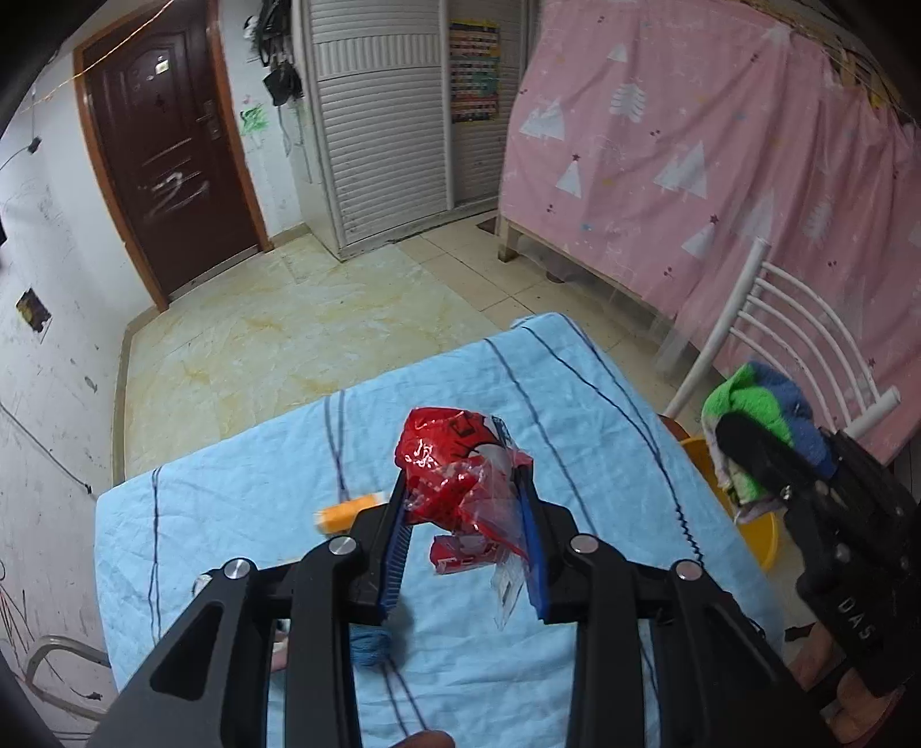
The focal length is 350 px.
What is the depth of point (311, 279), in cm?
171.7
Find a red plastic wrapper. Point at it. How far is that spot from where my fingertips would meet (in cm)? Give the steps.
Where the fingertips would meet: pixel (462, 483), depth ≈ 13.1 cm
Red plastic wrapper: pixel (459, 458), depth ≈ 9.9 cm
Forward = object depth - fingertip depth = 9.9 - 13.1 = -3.2 cm
Right of the fingertips ≈ -0.1 cm
Down from the fingertips ≈ -1.6 cm
Straight-line distance = √(forward² + right² + down²) = √((-3.2)² + (-0.1)² + (-1.6)²) = 3.6 cm
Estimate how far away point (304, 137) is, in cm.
126.8
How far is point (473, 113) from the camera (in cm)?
161.0
